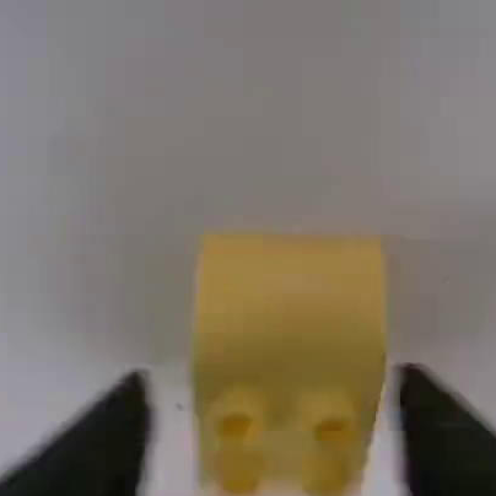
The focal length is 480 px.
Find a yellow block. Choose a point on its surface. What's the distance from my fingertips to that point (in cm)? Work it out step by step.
Where the fingertips would meet: at (275, 393), depth ≈ 9.5 cm
Yellow block: at (287, 339), depth ≈ 7.4 cm
Ahead = object depth - fingertip depth = 7.4 - 9.5 = -2.1 cm
Right of the fingertips ≈ 0.2 cm
Down from the fingertips ≈ -1.6 cm
Straight-line distance = √(ahead² + right² + down²) = √((-2.1)² + 0.2² + (-1.6)²) = 2.6 cm
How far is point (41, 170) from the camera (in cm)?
8.4
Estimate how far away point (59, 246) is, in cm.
9.3
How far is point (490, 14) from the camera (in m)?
0.07
